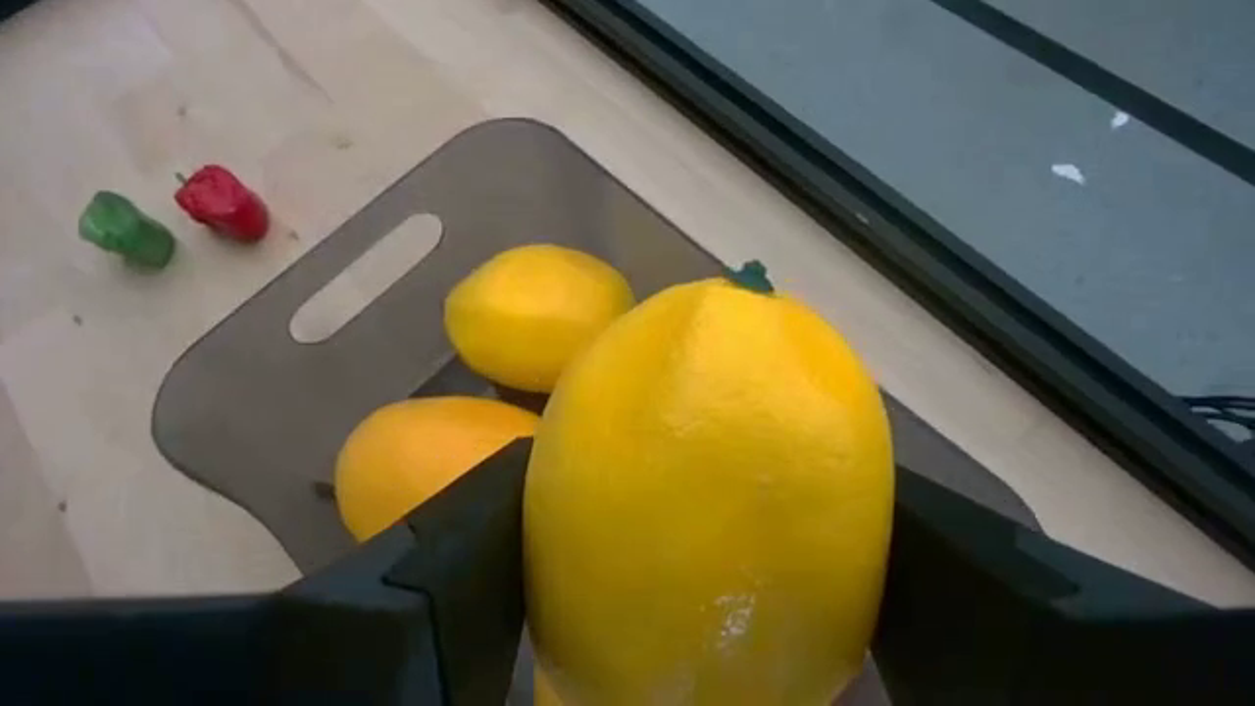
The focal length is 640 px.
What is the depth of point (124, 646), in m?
0.04
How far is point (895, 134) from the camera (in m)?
1.03
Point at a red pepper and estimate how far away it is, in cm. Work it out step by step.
Location: (224, 206)
Edges: (205, 224), (242, 183)
Size in the image = √((242 - 205)² + (224 - 183)²) = 55 px
Actual size ≈ 2.3 cm
Depth = focal length × actual size / size in the image = 640 × 2.3 / 55 = 26.8 cm
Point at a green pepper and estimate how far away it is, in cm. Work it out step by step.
Location: (114, 226)
Edges: (118, 252), (139, 210)
Size in the image = √((139 - 118)² + (252 - 210)²) = 47 px
Actual size ≈ 2.0 cm
Depth = focal length × actual size / size in the image = 640 × 2.0 / 47 = 27.2 cm
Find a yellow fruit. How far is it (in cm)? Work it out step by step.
Location: (534, 304)
Edges: (472, 369), (585, 253)
Size in the image = √((585 - 472)² + (369 - 253)²) = 162 px
Actual size ≈ 5.2 cm
Depth = focal length × actual size / size in the image = 640 × 5.2 / 162 = 20.5 cm
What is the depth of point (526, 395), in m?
0.23
